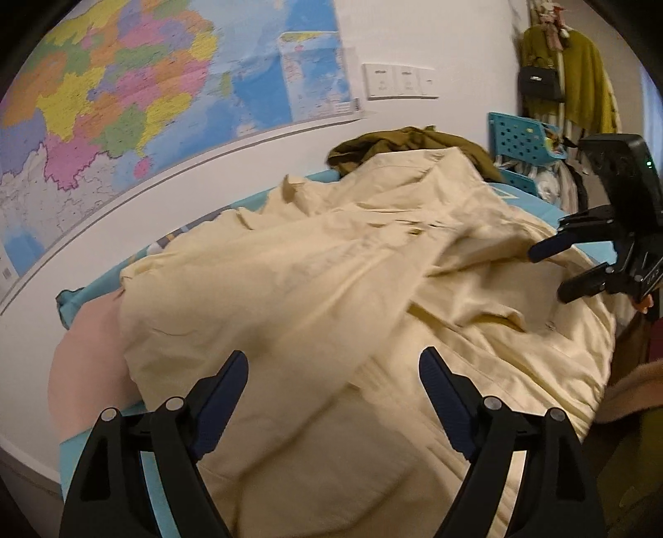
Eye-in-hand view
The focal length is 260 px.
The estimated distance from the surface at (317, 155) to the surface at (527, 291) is 41 cm.
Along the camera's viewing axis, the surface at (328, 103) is 39 cm out.
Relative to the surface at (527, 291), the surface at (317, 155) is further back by 27 cm.
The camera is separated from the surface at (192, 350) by 17 cm.
